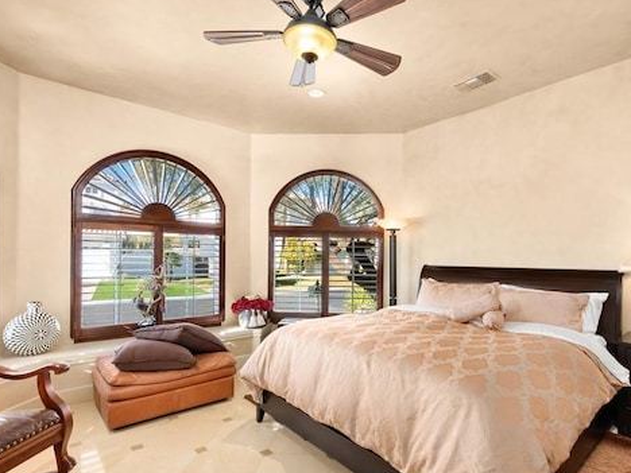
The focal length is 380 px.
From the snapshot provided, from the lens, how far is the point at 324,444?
2453 millimetres

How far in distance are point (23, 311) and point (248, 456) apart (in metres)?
2.62

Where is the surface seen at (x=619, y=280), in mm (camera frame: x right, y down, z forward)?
(2529, 370, 2877)

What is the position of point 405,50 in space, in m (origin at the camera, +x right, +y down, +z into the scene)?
(0.73, -1.47, 3.00)

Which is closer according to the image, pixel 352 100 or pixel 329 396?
pixel 329 396

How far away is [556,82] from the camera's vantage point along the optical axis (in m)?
3.41

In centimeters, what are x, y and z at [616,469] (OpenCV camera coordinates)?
(197, 152, 221)

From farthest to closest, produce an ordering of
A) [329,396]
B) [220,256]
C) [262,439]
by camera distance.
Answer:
[220,256], [262,439], [329,396]

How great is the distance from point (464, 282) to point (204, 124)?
3616 mm

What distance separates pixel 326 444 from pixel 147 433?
1506 mm

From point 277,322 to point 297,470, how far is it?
2659mm

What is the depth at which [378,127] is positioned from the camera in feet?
15.7

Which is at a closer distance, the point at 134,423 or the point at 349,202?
the point at 134,423

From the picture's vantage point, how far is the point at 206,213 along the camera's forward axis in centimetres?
484

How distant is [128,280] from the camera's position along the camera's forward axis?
14.0ft

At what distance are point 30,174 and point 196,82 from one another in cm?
176

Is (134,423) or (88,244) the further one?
(88,244)

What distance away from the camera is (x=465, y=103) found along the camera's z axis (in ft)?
13.0

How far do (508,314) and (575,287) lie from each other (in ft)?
2.32

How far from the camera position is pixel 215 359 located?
3.57 metres

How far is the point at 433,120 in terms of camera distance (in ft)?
14.7

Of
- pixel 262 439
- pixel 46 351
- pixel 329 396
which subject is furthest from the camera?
pixel 46 351

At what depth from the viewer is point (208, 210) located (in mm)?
4850
